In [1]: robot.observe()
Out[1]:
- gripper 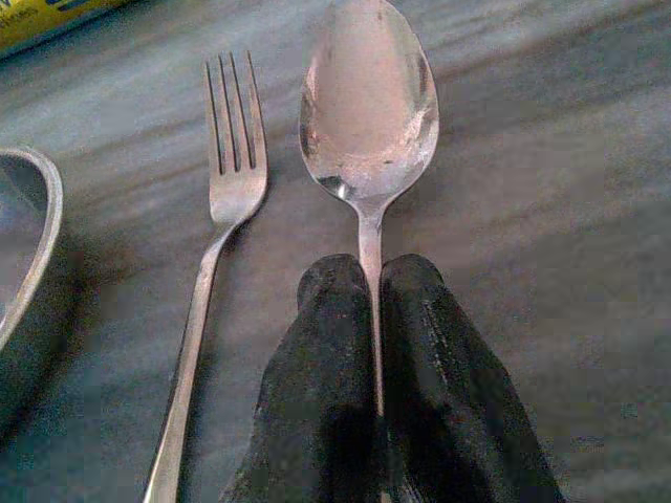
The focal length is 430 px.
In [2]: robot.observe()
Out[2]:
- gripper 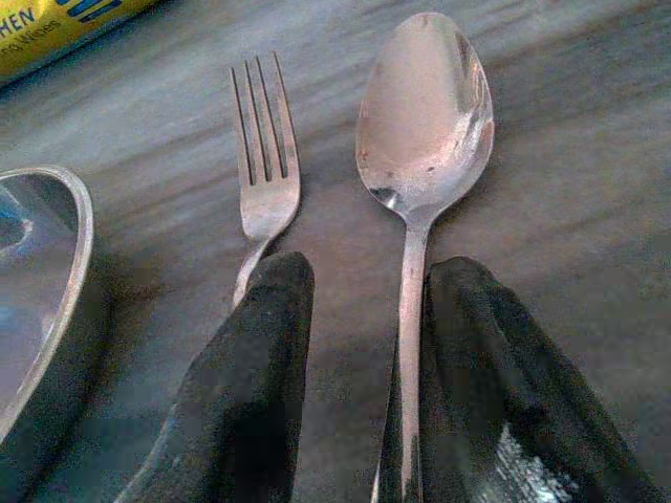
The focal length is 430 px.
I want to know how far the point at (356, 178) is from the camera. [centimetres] It's 12.5 centimetres away.
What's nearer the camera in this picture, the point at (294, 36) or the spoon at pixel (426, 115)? Closer: the spoon at pixel (426, 115)
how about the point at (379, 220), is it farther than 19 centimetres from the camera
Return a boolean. false
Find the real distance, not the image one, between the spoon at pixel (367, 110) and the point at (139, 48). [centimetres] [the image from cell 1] Straight line: 17.6 centimetres.
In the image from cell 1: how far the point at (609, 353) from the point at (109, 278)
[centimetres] The distance is about 13.5 centimetres.
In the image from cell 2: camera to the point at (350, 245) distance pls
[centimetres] Its depth is about 11.4 centimetres.
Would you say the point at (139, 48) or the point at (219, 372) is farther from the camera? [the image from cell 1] The point at (139, 48) is farther.
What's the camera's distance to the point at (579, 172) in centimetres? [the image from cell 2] Around 10.1 centimetres.
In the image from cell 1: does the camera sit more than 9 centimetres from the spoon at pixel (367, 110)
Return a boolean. true
